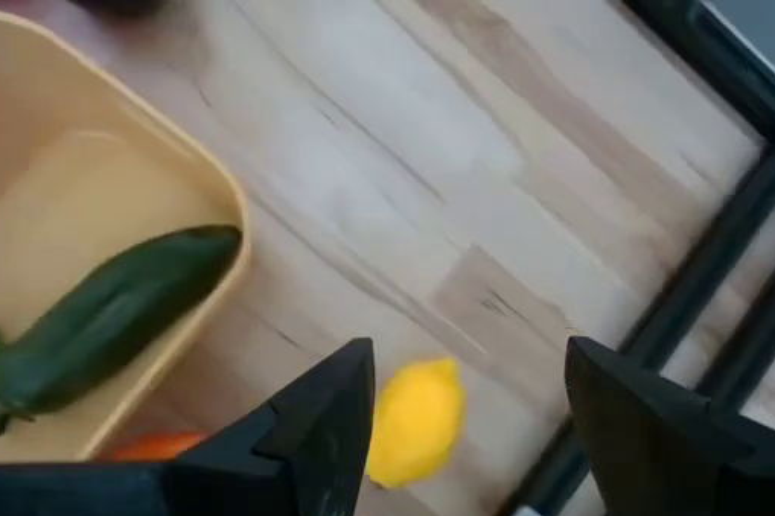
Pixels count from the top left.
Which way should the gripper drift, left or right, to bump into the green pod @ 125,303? left
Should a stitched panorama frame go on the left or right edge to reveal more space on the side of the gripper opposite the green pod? right
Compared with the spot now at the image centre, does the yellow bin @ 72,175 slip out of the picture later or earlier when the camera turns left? later
